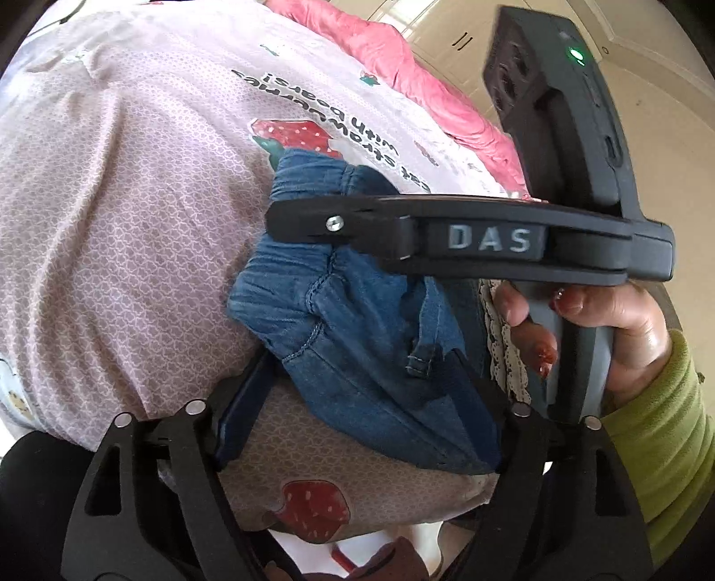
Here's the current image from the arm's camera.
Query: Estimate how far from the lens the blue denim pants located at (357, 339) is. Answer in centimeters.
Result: roughly 10.2 cm
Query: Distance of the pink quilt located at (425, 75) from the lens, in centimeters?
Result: roughly 65.8 cm
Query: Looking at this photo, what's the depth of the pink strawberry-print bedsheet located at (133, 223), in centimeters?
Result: roughly 8.5 cm
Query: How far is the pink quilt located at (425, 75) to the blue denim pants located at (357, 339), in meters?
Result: roughly 0.899 m
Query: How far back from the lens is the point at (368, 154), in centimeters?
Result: roughly 26.9 cm
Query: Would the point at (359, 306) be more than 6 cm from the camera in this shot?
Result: yep
